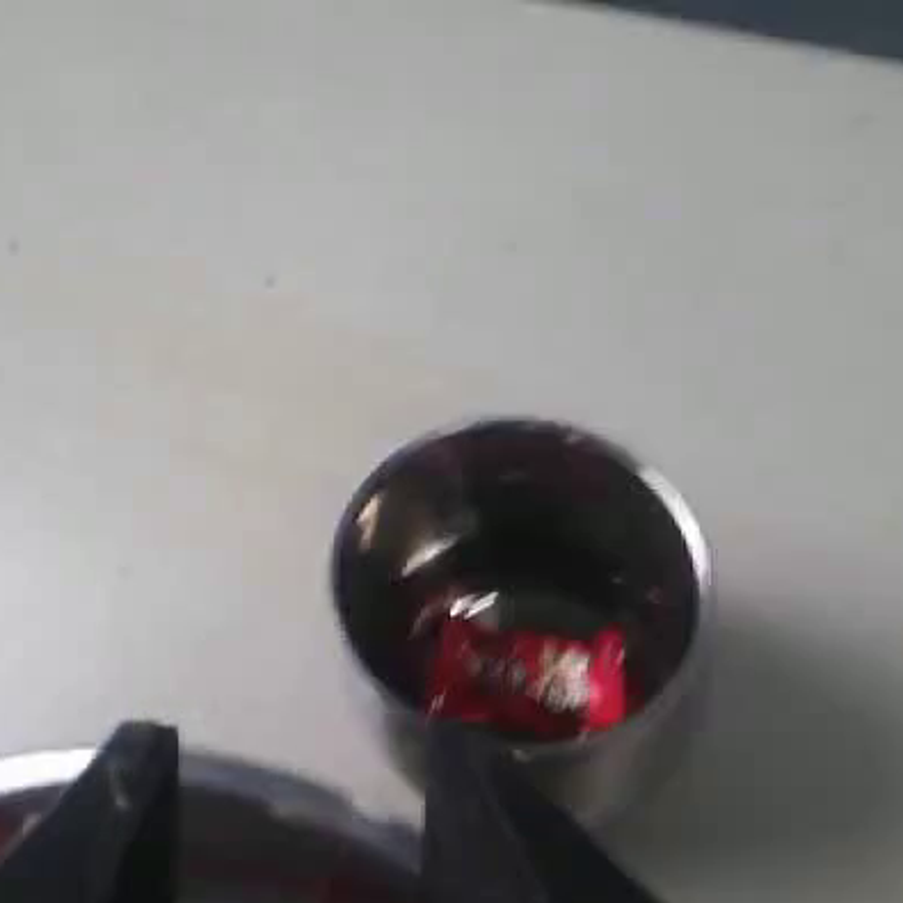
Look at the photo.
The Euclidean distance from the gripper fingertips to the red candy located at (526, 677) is 119 millimeters.
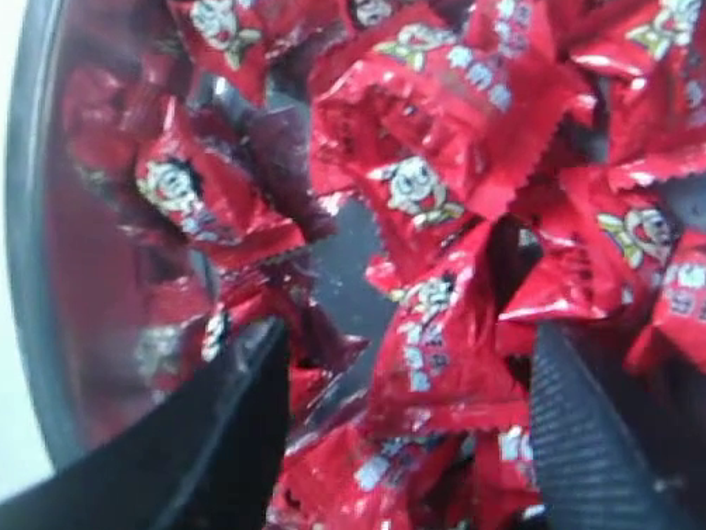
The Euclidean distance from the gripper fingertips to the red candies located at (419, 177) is 35 millimeters.
